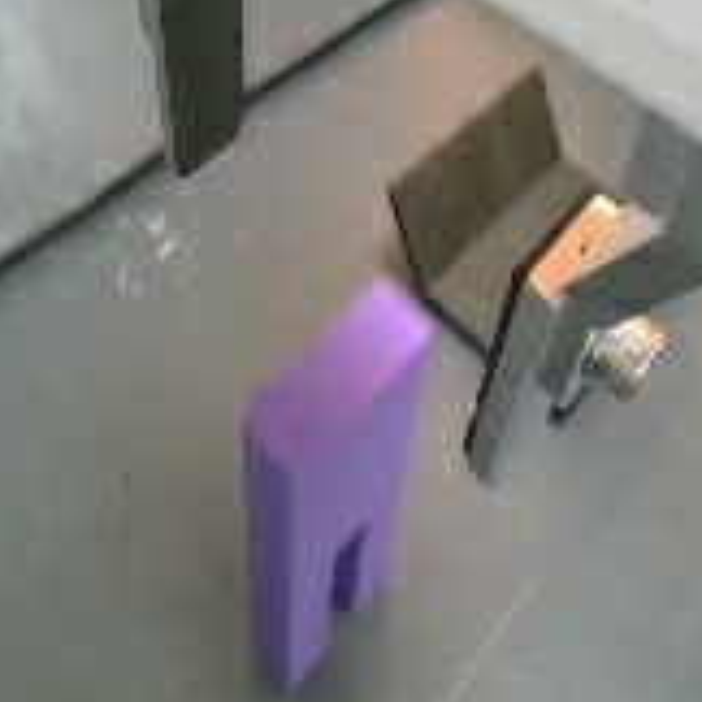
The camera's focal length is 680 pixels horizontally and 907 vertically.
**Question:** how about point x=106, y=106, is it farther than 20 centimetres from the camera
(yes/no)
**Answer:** Yes.

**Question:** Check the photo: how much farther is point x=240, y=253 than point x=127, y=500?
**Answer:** 7.8 centimetres.

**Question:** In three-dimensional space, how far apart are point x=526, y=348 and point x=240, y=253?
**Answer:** 24.7 centimetres.

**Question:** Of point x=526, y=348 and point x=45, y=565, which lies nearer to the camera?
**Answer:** Point x=526, y=348.

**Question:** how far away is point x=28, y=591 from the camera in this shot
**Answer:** 24.0 centimetres.

